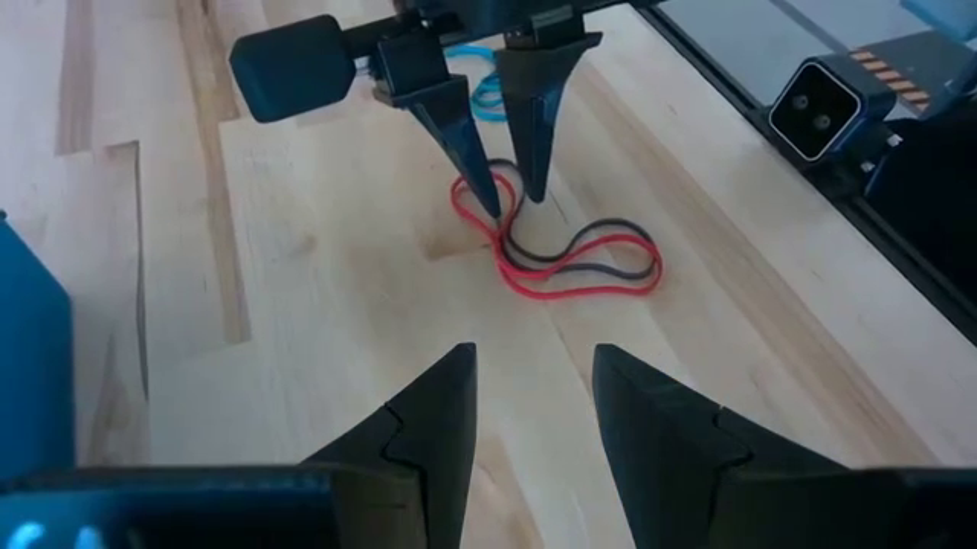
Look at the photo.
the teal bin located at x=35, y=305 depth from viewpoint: 19.6 cm
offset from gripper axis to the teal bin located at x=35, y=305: left 19.3 cm and down 2.1 cm
